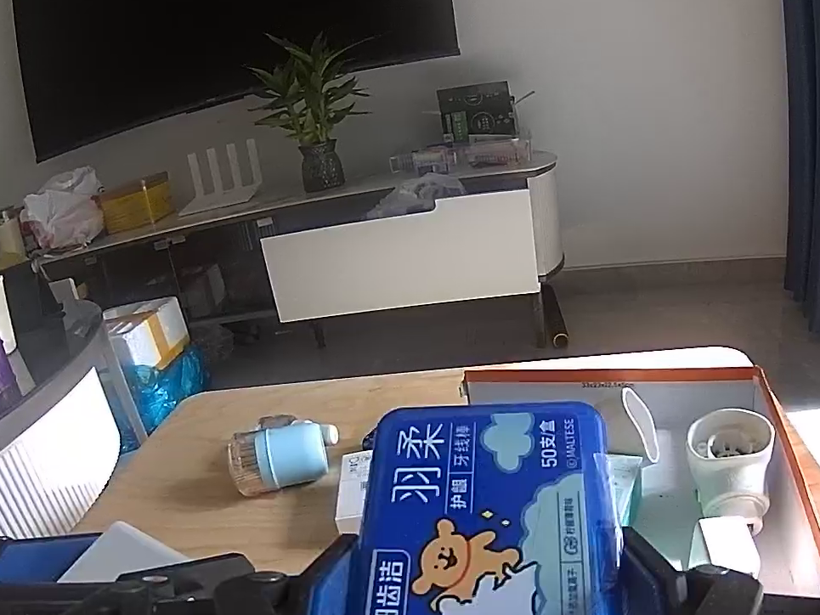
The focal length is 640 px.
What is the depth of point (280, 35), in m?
1.402
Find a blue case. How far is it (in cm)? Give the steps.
Location: (485, 600)
Edges: (352, 563), (617, 568)
Size in pixels = √((617 - 352)² + (568 - 563)²) = 265 px
Real size ≈ 5.1 cm
Depth = focal length · real size / size in pixels = 640 · 5.1 / 265 = 12.3 cm
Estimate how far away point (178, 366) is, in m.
1.406
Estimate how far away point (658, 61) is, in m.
1.453
